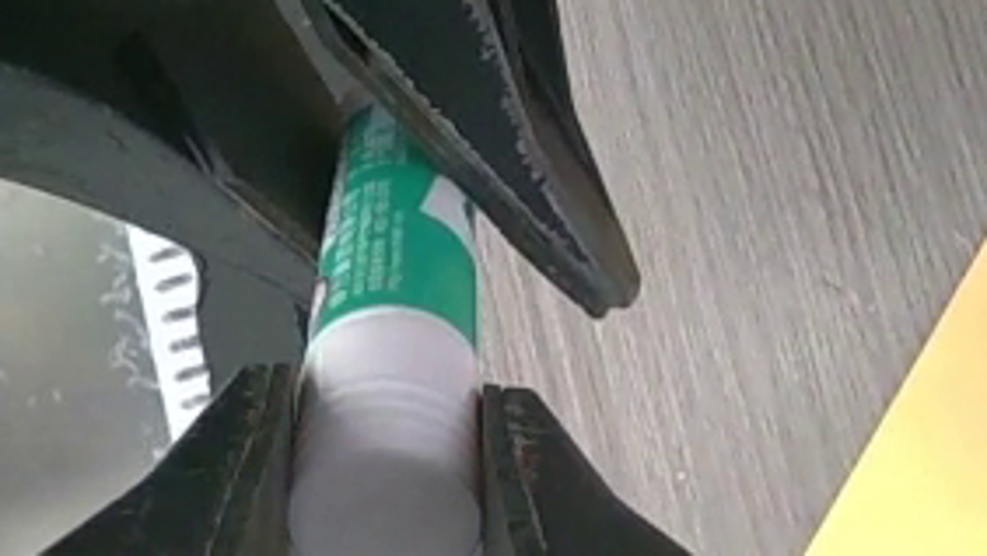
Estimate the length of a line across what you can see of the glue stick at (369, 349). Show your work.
Actual size ~ 1.7 cm
Edge pixels: (309, 349), (474, 349)
Apparent size = 474 - 309 = 165 px
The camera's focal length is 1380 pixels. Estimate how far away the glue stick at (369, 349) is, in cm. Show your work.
Distance from the camera = focal length * actual size / apparent size = 1380 * 1.7 / 165 = 14.2 cm
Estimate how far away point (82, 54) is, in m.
0.146
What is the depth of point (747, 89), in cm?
40.2
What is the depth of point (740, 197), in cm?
40.3
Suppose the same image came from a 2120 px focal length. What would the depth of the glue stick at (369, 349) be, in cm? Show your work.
Distance from the camera = focal length * actual size / apparent size = 2120 * 1.7 / 165 = 21.8 cm
